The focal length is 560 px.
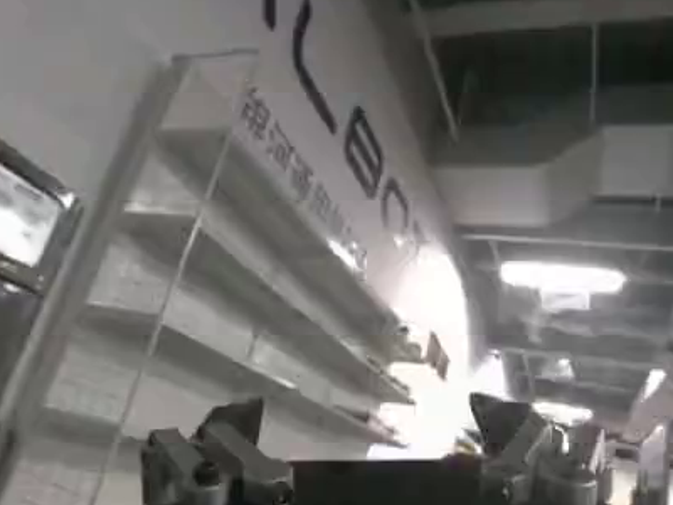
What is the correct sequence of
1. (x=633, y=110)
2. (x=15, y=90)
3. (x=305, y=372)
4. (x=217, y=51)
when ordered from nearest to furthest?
(x=15, y=90) → (x=217, y=51) → (x=305, y=372) → (x=633, y=110)

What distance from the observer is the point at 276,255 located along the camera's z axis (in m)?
2.55

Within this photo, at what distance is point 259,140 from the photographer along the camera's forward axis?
2415mm

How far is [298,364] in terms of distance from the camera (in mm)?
2865

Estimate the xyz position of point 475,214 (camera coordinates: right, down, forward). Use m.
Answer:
(1.302, -0.350, 5.227)

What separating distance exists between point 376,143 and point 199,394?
2.02 metres

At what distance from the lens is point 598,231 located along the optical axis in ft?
17.72

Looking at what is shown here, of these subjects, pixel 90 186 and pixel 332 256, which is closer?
pixel 90 186

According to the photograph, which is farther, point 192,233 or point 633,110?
point 633,110

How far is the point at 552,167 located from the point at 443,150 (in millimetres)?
895

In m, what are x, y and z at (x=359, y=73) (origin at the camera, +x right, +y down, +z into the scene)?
(0.134, -1.040, 3.296)

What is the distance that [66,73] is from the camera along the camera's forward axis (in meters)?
1.57

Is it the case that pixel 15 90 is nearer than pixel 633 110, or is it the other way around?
pixel 15 90

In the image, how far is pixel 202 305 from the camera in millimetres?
2111

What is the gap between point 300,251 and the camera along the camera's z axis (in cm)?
253.2

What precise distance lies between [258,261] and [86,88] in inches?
40.02

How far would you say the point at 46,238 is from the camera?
65.4 cm

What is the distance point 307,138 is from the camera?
2.78 metres

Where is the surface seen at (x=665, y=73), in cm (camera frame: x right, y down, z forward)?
(246.1, -133.6, 415.3)

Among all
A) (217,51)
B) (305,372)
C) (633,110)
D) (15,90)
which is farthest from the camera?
(633,110)

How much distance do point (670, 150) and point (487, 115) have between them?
1455 millimetres

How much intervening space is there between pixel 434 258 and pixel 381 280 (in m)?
1.23

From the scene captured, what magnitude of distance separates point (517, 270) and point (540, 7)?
123.61 inches
